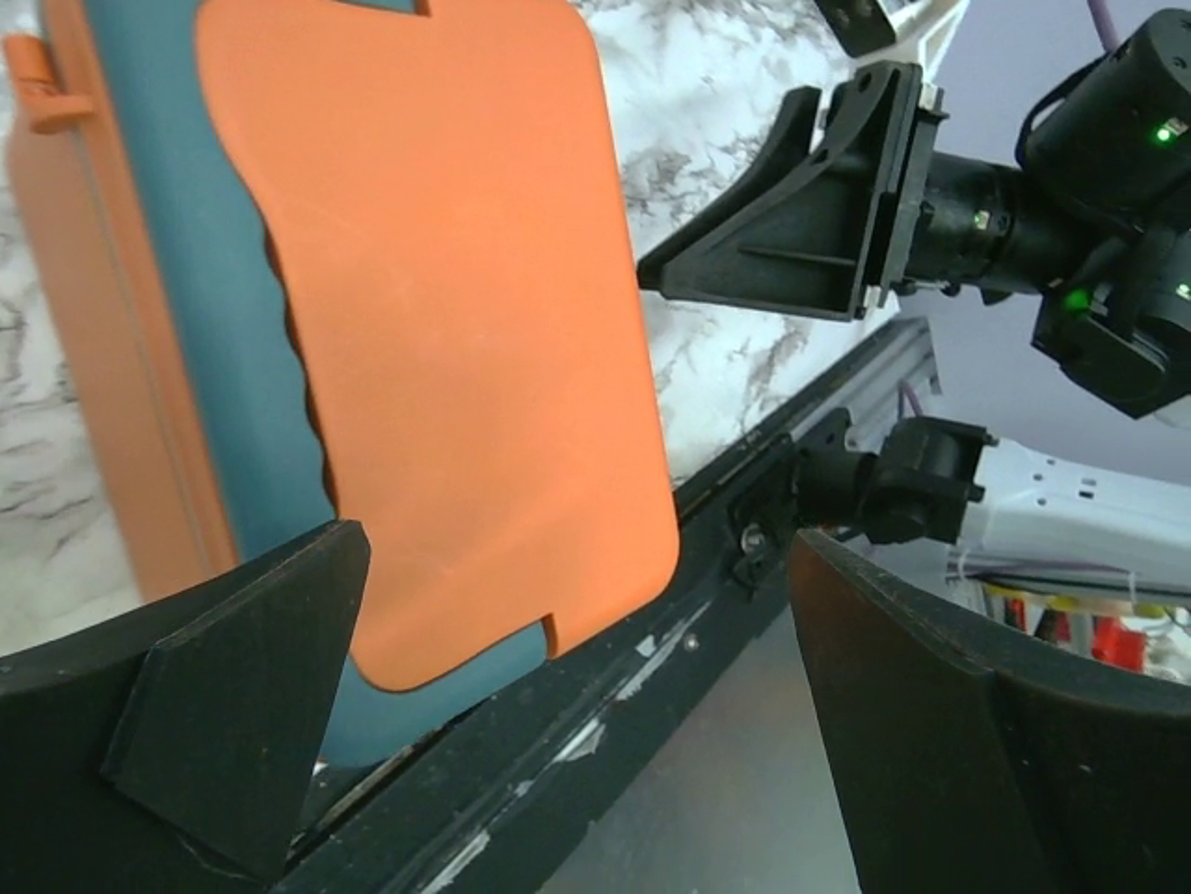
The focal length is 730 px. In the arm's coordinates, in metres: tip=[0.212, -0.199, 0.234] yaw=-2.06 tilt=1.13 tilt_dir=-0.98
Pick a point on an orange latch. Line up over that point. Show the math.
Orange latch: at (51, 110)
Spot straight below the gripper: (410, 535)
Error right in the image: about -0.078 m
Error up in the image: about 0.093 m
Image right, in the arm's axes = (cos(yaw), sin(yaw)) = (cos(-2.06), sin(-2.06)) = (-0.470, -0.883)
Image up, in the arm's axes = (-sin(yaw), cos(yaw)) = (0.883, -0.470)
Move = error right * image right + error up * image up = -0.078 * (-0.470, -0.883) + 0.093 * (0.883, -0.470) = (0.119, 0.025) m
New position = tip + move = (0.212, -0.199) + (0.119, 0.025) = (0.331, -0.174) m
Distance to move = sqrt(0.119^2 + 0.025^2) = 0.122 m
Lined up before moving (within 0.02 m)? 0.122 >= 0.02, so no
